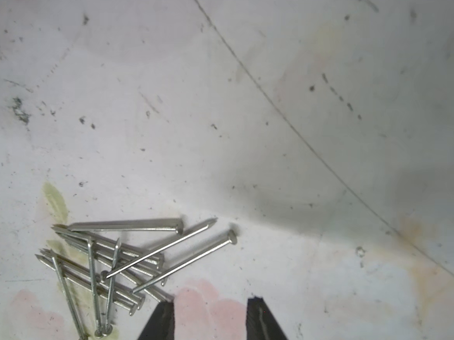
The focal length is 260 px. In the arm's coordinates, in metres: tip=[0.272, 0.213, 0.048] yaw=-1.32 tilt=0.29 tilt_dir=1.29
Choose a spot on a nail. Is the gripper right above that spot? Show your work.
Nail: pixel (199, 228)
Spot straight below the gripper: (229, 247)
Offset right in the image: about -0.014 m
Offset up in the image: about 0.009 m
Image right, in the arm's axes = (cos(yaw), sin(yaw)) = (cos(-1.32), sin(-1.32)) = (0.248, -0.969)
Image up, in the arm's axes = (-sin(yaw), cos(yaw)) = (0.969, 0.248)
Move = offset right * image right + offset up * image up = -0.014 * (0.248, -0.969) + 0.009 * (0.969, 0.248) = (0.005, 0.016) m
Goal = tip + move = (0.272, 0.213) + (0.005, 0.016) = (0.277, 0.229) m
Distance to move = sqrt(0.005^2 + 0.016^2) = 0.017 m
Lined up (within 0.02 m)? 0.017 < 0.02, so yes
